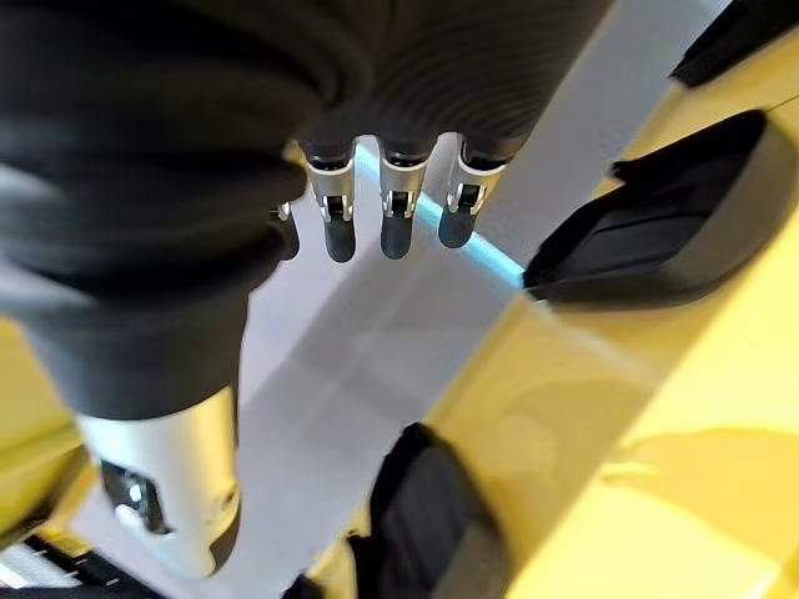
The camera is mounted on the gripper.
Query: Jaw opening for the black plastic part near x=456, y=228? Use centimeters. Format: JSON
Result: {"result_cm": 1.4}
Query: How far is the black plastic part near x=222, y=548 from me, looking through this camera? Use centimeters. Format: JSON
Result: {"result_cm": 8.9}
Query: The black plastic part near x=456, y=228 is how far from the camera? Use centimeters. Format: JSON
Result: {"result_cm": 17.4}
